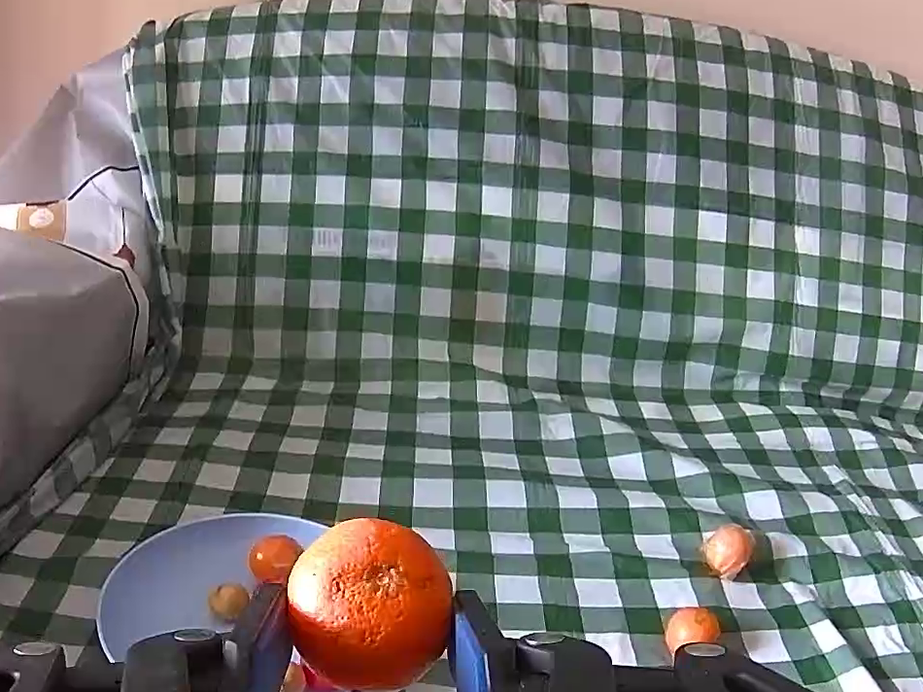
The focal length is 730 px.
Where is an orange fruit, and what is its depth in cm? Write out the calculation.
Location: (370, 596)
Endpoints: (369, 518), (369, 691)
Size in pixels = 691 - 518 = 173 px
Real size ~ 3.3 cm
Depth = focal length * real size / size in pixels = 730 * 3.3 / 173 = 13.9 cm
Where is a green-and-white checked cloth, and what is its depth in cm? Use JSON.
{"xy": [554, 289], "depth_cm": 76.0}
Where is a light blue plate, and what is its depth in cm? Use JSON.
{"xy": [154, 591], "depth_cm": 47.1}
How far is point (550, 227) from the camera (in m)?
0.739
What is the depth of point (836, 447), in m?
0.668
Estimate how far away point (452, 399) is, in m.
0.744
